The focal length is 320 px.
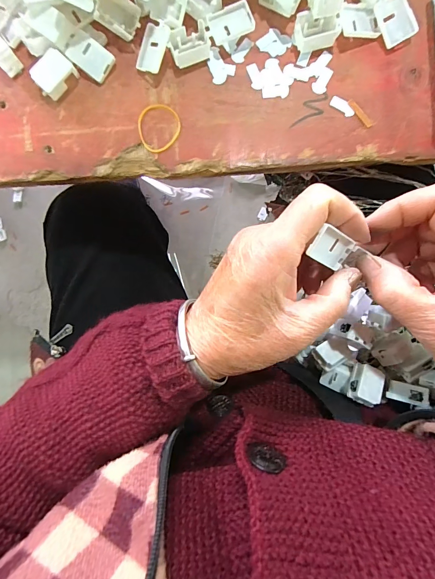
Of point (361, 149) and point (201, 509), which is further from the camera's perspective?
point (361, 149)

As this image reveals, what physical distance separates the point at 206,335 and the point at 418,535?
0.416ft

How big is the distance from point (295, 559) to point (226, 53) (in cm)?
28.0

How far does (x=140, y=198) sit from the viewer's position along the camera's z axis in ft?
1.038

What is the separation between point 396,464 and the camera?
0.170m

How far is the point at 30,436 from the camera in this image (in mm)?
187

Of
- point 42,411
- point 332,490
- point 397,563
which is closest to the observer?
point 397,563

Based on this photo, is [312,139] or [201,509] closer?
[201,509]

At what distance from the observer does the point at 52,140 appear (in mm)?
217

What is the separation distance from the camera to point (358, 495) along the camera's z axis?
152 mm

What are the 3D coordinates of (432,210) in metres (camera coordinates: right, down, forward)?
(0.113, -0.041, 0.167)

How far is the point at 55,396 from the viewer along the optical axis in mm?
206

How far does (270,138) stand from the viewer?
0.695 ft

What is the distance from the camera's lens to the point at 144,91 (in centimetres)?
21.6

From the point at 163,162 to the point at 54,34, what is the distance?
0.101m

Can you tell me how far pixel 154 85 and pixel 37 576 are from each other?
0.888ft

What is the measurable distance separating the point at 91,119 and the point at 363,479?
0.892 feet

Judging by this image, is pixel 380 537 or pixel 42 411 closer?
pixel 380 537

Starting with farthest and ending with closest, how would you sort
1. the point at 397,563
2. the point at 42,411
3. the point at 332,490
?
the point at 42,411 > the point at 332,490 > the point at 397,563

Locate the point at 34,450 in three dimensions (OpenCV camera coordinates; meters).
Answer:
(-0.105, 0.093, 0.183)

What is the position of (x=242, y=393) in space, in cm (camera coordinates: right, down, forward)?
(2.0, 8.2, 25.1)

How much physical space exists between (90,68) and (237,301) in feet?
0.608

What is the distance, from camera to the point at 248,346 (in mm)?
170
